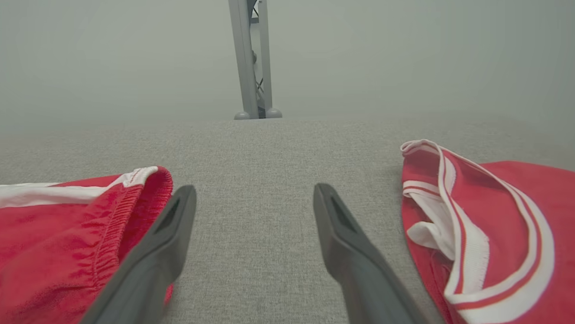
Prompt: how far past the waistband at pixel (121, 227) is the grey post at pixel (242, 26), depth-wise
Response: 439 millimeters

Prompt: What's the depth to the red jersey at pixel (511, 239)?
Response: 192 millimeters

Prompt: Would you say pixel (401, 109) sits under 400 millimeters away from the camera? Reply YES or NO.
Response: NO

